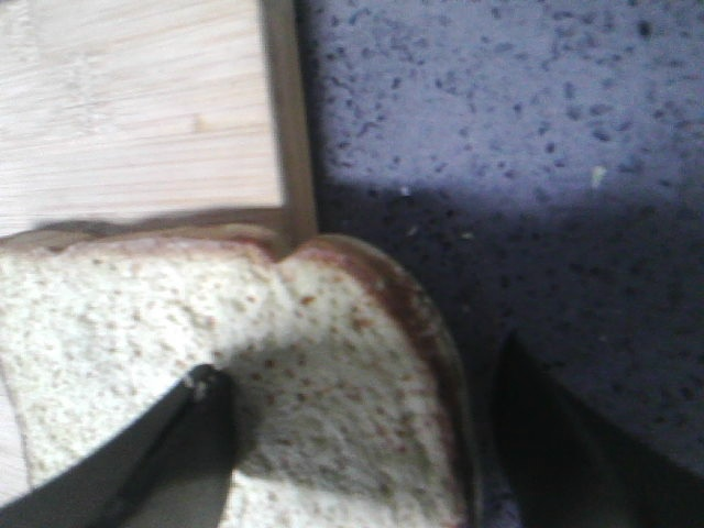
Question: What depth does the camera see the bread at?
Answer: Roughly 11.1 cm

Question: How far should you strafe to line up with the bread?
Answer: Left 0.6 cm

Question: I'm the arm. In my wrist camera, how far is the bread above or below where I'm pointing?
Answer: Up 1.4 cm

